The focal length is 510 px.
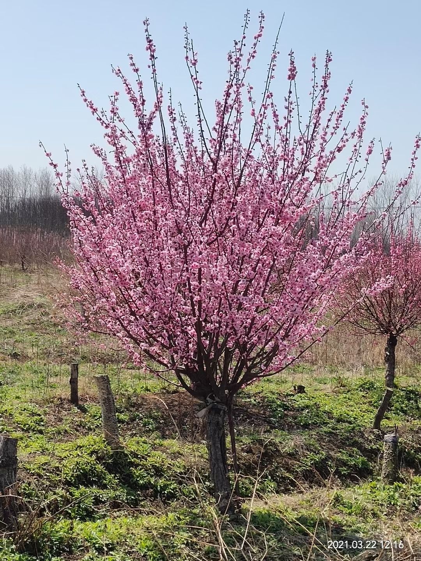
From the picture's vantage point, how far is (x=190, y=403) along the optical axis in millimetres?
6703

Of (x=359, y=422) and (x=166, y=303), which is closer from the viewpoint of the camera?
(x=166, y=303)

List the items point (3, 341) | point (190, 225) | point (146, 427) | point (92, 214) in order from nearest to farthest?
point (190, 225) → point (92, 214) → point (146, 427) → point (3, 341)

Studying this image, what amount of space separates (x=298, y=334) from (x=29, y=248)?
749 inches

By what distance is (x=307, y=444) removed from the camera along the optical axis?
6.34 m

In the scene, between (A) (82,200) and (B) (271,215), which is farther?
(A) (82,200)

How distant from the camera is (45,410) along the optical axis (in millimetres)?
6070

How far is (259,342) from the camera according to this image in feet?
12.7

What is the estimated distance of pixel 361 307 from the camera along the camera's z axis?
29.7 ft

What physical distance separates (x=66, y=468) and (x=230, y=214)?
2.74 metres

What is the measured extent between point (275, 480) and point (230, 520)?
150 cm

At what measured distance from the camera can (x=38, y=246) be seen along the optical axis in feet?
73.3

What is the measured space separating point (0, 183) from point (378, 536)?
162 ft

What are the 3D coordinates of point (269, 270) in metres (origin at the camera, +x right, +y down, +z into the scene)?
(0.43, -0.08, 3.76)

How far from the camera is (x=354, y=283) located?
927 cm

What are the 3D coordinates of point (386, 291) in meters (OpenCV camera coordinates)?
(2.98, 0.19, 8.65)

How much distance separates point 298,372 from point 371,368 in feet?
5.81

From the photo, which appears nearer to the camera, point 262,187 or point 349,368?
point 262,187

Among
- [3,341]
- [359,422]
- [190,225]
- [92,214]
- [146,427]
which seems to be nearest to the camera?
[190,225]

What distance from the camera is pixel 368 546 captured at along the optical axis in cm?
393

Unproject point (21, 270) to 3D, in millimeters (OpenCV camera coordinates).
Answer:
(-6943, -351, 18797)

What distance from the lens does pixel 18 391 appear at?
22.2ft

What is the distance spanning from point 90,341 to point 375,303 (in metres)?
4.96
